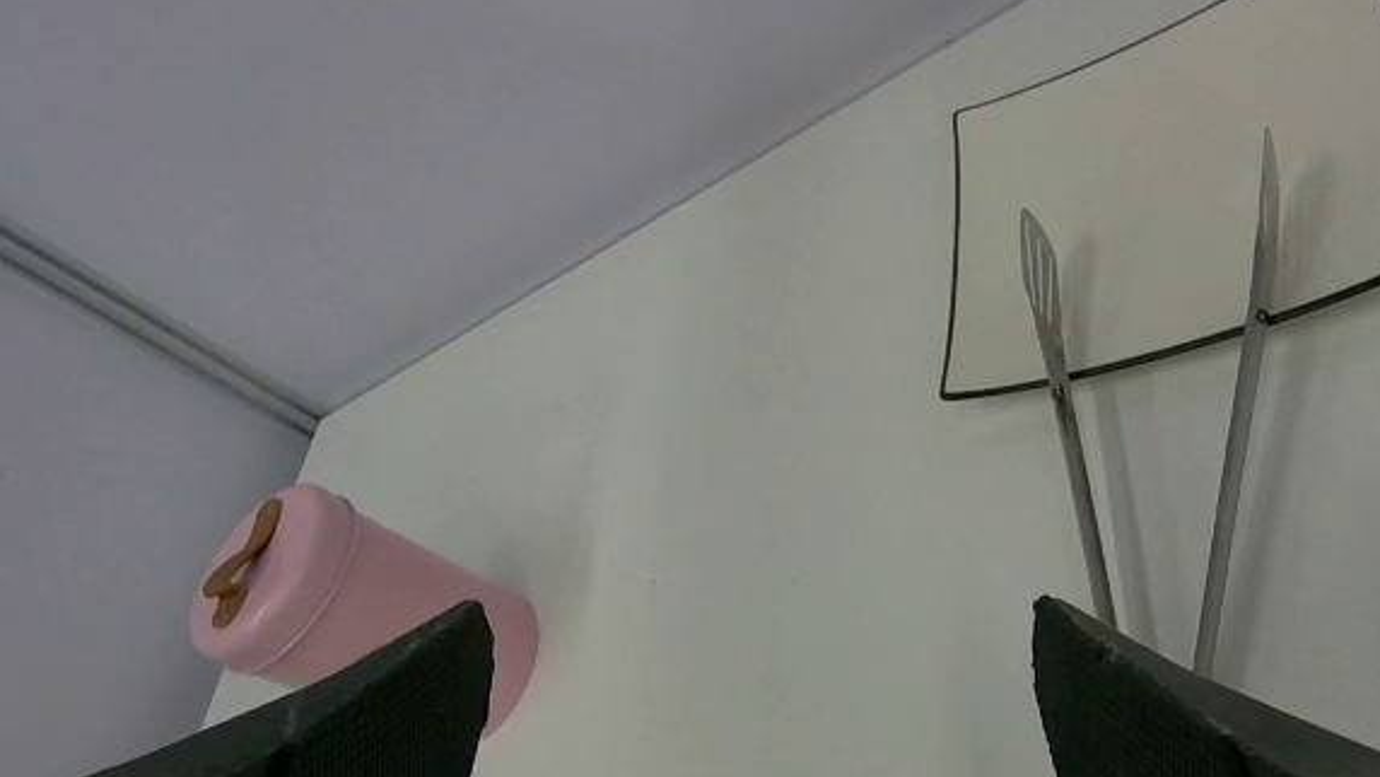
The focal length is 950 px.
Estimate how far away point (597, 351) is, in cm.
71.9
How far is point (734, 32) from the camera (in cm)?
67.5
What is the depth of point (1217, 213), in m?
0.430
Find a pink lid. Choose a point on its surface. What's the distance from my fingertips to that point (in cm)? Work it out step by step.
Where the fingertips would meet: at (755, 624), depth: about 14.9 cm
Pink lid: at (293, 580), depth: about 47.3 cm
Ahead = object depth - fingertip depth = 47.3 - 14.9 = 32.4 cm
Right of the fingertips: about -23.7 cm
Down from the fingertips: about 2.4 cm
Straight-line distance = sqrt(ahead^2 + right^2 + down^2) = sqrt(32.4^2 + (-23.7)^2 + 2.4^2) = 40.2 cm
